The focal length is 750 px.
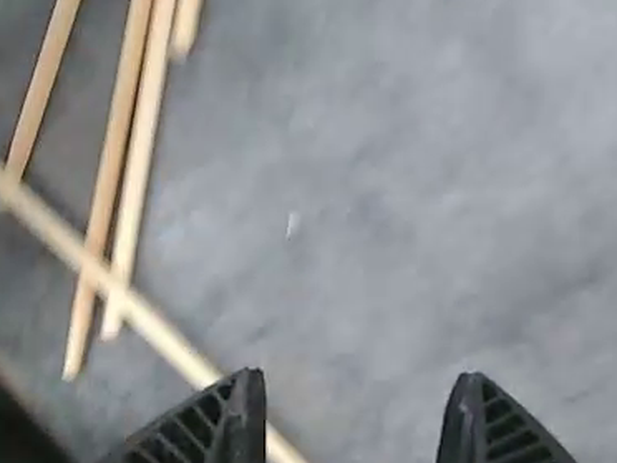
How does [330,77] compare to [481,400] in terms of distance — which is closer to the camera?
[481,400]

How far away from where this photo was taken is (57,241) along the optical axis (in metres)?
0.22

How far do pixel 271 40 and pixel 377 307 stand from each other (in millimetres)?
86

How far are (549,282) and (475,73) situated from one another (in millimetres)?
68

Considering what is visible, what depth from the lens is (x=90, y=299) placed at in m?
0.23

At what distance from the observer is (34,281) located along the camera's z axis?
0.752ft

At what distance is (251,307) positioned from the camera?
0.23 meters

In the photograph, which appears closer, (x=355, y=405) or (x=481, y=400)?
(x=481, y=400)

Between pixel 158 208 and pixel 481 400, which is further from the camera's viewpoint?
pixel 158 208

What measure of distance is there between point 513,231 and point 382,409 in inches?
2.75

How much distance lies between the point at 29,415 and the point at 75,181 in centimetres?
7.9

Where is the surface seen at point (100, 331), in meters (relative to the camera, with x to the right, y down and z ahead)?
(-0.065, 0.031, 0.234)

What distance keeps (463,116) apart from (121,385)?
134mm

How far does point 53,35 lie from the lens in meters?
0.21

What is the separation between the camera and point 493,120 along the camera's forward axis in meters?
0.22

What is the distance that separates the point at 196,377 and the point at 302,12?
11.4 centimetres

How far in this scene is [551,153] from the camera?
22.3 centimetres

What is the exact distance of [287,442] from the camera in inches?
9.59

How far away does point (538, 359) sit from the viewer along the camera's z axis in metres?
0.24

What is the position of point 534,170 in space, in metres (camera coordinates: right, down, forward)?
(0.067, -0.018, 0.224)

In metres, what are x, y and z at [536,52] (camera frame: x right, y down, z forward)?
(0.064, -0.050, 0.216)
